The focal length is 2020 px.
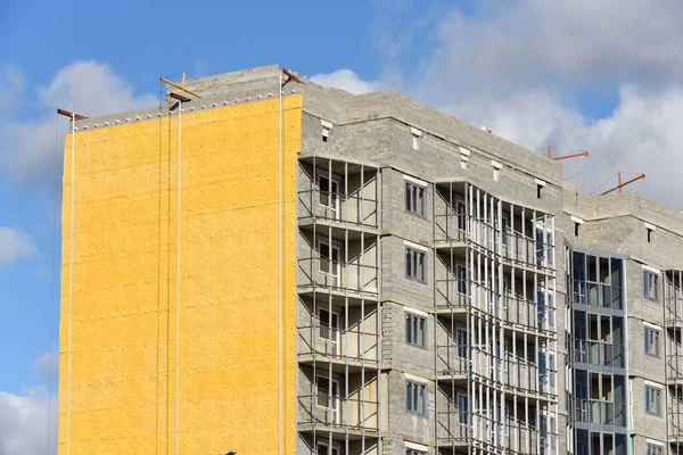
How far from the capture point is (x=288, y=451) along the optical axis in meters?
78.5

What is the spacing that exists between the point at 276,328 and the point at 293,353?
1.28 m

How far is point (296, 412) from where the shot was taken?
78.7m

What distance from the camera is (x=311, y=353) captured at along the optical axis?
3132 inches

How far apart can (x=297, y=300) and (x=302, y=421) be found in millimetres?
4758

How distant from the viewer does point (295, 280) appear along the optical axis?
79.9 m

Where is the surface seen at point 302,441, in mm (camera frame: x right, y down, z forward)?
(-1529, 8352, 78812)

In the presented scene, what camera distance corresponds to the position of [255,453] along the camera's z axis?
79125mm

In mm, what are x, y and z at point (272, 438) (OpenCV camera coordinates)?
(-2679, 8213, 78750)

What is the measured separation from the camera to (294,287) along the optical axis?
79875 millimetres

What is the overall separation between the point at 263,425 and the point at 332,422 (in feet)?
9.08

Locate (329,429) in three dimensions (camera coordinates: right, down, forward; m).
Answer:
(-0.47, 7.86, 78.81)

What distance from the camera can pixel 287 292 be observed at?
79.9m

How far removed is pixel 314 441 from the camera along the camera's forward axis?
260 ft

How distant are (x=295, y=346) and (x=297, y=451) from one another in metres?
4.09

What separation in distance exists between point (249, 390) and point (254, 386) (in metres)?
0.27

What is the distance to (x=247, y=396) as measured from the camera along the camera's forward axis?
262ft
